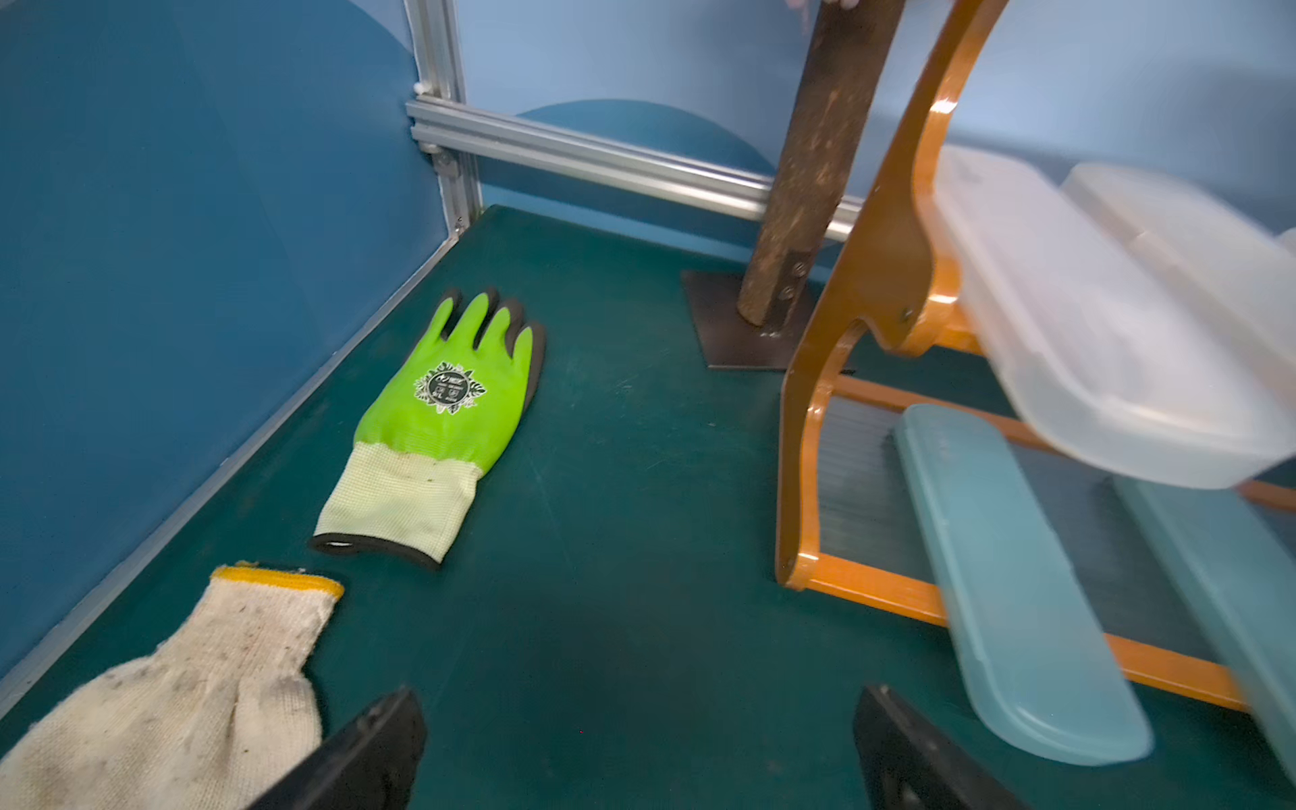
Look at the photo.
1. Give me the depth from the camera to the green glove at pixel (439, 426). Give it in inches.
11.1 in
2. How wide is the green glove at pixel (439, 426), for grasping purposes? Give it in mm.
85 mm
